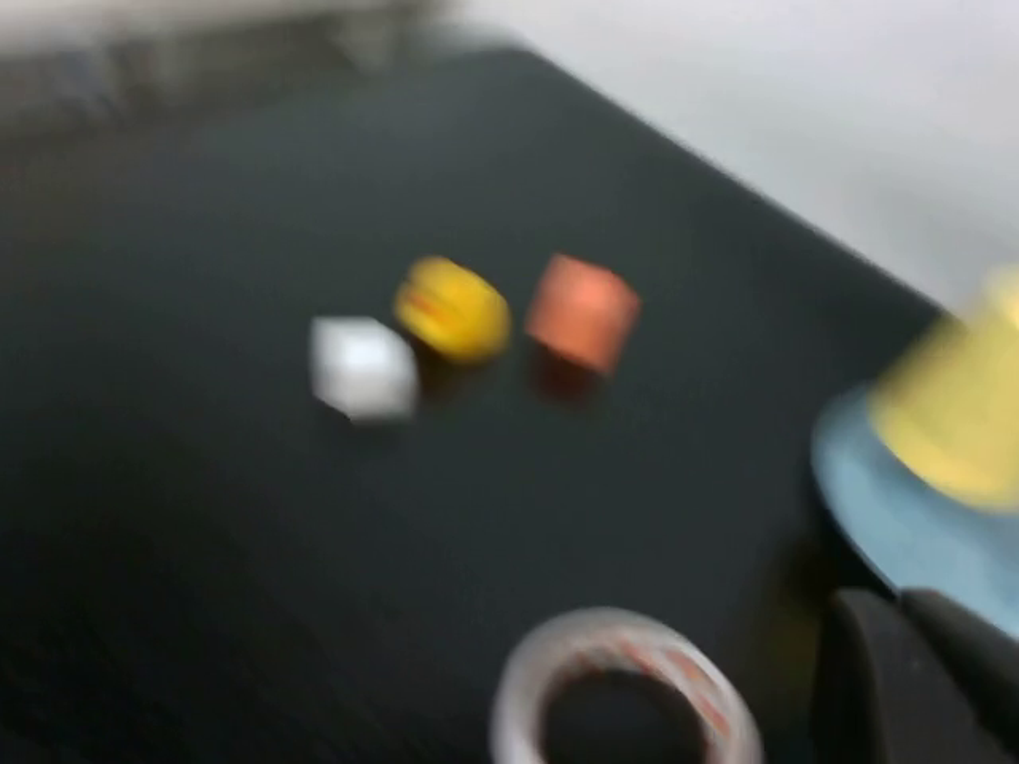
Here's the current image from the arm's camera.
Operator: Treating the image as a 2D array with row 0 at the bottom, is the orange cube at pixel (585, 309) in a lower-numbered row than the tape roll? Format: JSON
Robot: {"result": "no"}
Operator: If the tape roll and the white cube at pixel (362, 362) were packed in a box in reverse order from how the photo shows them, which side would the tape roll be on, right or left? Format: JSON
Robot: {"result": "left"}
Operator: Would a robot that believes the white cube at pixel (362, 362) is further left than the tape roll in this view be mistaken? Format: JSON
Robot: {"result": "no"}
